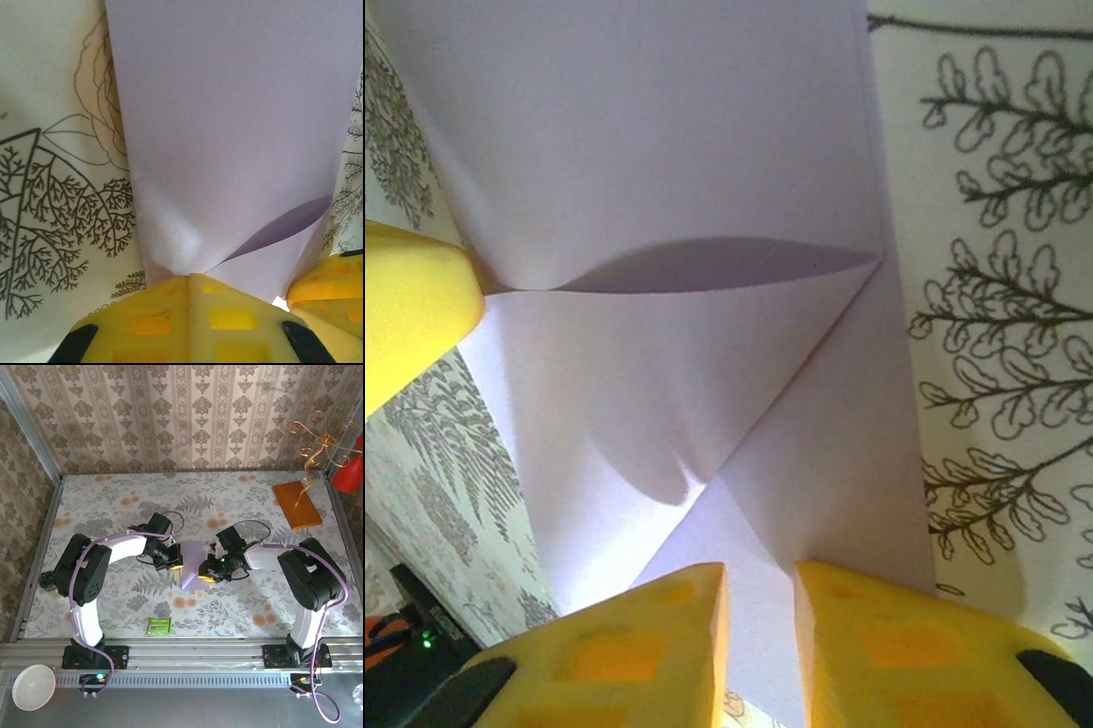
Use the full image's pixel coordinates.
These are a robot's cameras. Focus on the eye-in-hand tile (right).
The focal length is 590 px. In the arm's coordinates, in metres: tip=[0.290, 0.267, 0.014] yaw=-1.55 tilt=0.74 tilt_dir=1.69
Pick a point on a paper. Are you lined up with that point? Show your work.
Paper: at (662, 182)
Going straight down, the gripper lands at: (777, 578)
Error right in the image ≈ -0.018 m
Error up in the image ≈ 0.059 m
Image right, in the arm's axes = (cos(yaw), sin(yaw)) = (cos(-1.55), sin(-1.55)) = (0.021, -1.000)
Image up, in the arm's axes = (-sin(yaw), cos(yaw)) = (1.000, 0.021)
Move = error right × image right + error up × image up = -0.018 × (0.021, -1.000) + 0.059 × (1.000, 0.021) = (0.059, 0.019) m
New position = tip + move = (0.290, 0.267) + (0.059, 0.019) = (0.349, 0.286) m
Length of the move = √(0.059² + 0.019²) = 0.062 m
Lined up (within 0.02 m)? 0.062 ≥ 0.02, so no
